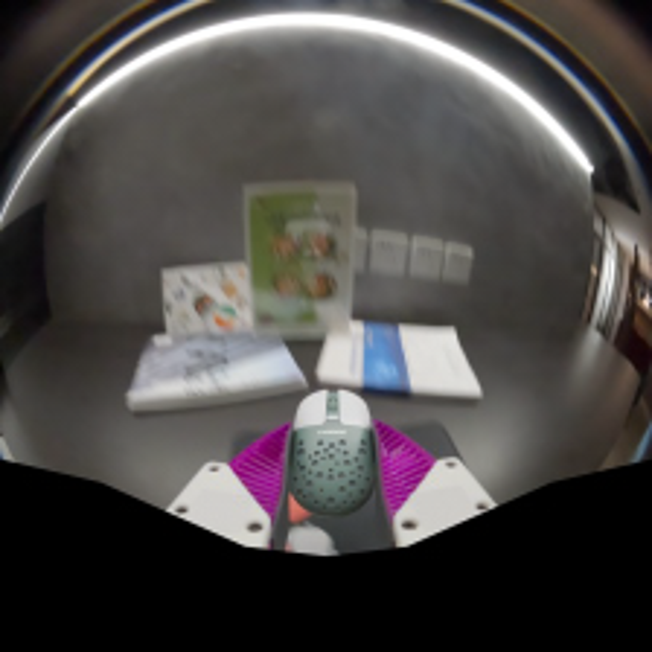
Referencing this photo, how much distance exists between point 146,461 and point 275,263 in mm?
414

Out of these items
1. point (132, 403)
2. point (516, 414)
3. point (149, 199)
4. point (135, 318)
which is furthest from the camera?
point (135, 318)

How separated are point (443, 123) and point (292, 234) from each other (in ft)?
1.64

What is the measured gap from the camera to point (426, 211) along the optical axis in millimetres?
539

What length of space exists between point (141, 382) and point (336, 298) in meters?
0.41

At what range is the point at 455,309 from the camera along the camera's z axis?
0.66m

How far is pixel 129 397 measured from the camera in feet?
0.98

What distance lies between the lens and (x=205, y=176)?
1.481 feet

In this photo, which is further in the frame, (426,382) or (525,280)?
(525,280)

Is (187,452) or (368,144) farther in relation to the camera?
(368,144)

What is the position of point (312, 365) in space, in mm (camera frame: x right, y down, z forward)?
(-25, 75, 474)

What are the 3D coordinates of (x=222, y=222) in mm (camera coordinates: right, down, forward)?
(-232, -230, 505)

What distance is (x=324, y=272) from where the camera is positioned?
19.69 inches

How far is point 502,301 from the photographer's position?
666 millimetres

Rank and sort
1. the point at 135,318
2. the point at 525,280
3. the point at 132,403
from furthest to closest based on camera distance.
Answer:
1. the point at 525,280
2. the point at 135,318
3. the point at 132,403

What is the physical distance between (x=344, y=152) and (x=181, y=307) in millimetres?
504

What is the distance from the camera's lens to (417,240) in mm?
567

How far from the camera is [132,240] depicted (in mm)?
479

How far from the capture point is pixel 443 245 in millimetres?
579

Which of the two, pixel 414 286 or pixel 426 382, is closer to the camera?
pixel 426 382

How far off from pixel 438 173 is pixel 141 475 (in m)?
0.81

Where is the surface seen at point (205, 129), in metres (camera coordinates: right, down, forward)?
(-0.280, -0.451, 0.398)

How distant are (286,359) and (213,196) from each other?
39.3 cm
